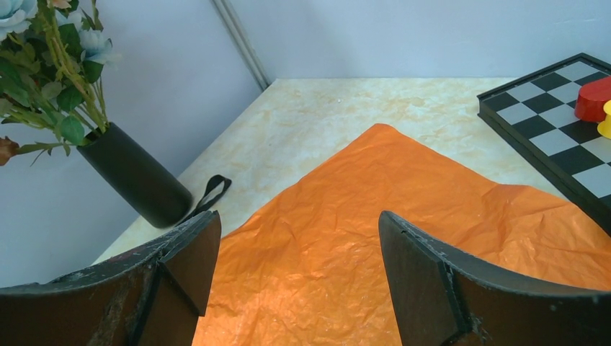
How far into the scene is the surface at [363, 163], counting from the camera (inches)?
approximately 21.1 in

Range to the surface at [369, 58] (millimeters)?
approximately 691 mm

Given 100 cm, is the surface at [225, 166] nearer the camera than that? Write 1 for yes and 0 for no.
1

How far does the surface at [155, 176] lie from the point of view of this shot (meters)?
approximately 0.579 m

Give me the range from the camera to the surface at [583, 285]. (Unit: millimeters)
approximately 289 mm

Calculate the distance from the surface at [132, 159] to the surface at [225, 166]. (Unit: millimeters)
approximately 201 mm

